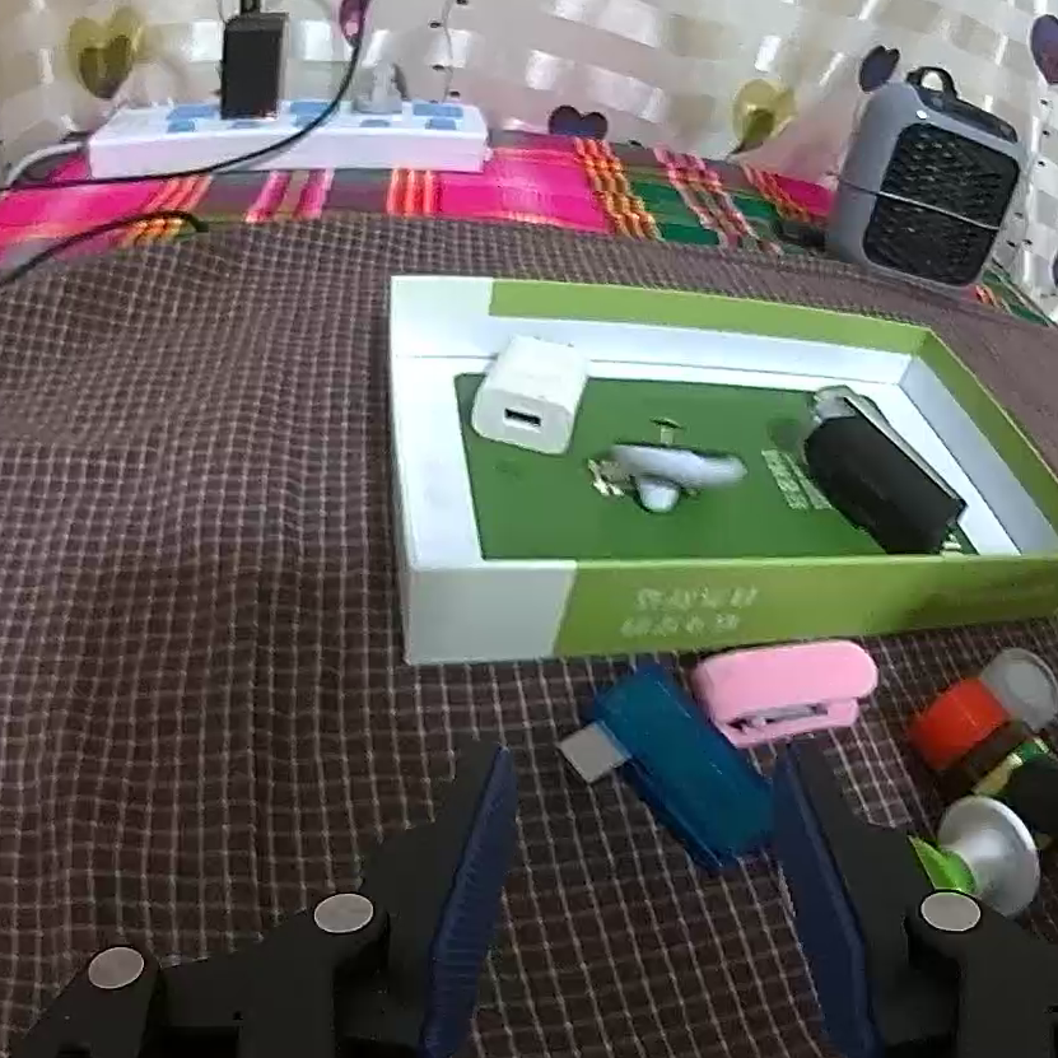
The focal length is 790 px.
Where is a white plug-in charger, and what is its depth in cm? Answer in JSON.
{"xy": [530, 392], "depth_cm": 24.9}
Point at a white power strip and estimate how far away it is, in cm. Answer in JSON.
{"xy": [432, 134], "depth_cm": 41.3}
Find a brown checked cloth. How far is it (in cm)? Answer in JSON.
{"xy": [14, 662], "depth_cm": 15.8}
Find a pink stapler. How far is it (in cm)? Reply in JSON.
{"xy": [784, 691], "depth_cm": 19.4}
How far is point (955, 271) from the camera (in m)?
0.454
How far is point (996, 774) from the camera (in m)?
0.185
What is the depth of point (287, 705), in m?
0.178
